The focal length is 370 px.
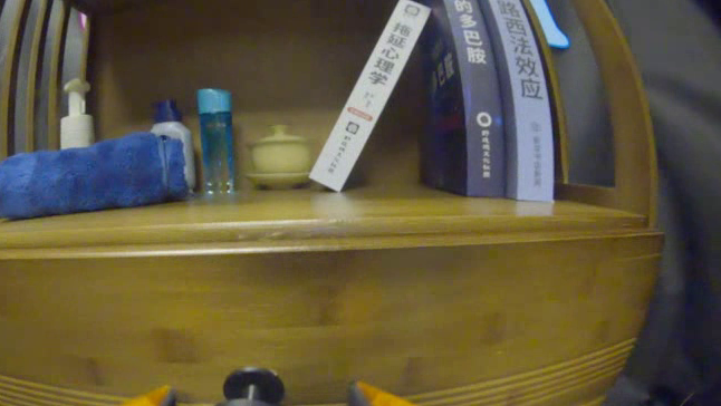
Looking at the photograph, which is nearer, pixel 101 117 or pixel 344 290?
pixel 344 290

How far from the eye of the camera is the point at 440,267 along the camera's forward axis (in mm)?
166

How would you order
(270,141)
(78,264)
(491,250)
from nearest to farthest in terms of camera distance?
(78,264) → (491,250) → (270,141)

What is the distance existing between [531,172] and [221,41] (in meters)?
0.454

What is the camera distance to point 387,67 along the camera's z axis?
346mm

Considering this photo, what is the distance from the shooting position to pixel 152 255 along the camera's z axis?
0.135 metres

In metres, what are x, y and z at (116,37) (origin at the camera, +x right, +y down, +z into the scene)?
(-0.348, -0.323, 0.427)

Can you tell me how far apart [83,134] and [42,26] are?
0.175 meters

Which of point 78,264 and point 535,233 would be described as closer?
point 78,264

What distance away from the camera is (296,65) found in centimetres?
50.0

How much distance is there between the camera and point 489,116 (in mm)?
310

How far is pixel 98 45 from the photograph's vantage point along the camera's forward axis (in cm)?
40.4

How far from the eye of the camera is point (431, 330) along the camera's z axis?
0.547 ft

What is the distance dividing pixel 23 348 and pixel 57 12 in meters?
0.456

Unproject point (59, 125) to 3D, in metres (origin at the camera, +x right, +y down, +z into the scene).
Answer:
(-0.334, -0.123, 0.312)

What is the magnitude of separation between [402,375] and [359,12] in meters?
0.563

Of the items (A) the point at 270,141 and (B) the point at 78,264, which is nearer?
(B) the point at 78,264

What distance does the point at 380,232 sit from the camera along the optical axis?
6.29 inches

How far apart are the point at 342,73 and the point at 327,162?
0.233 metres

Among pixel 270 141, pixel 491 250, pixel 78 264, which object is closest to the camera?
pixel 78 264

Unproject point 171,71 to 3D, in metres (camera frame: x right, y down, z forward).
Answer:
(-0.260, -0.235, 0.459)

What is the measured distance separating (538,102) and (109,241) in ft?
1.108

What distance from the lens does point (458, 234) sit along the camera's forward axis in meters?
0.168
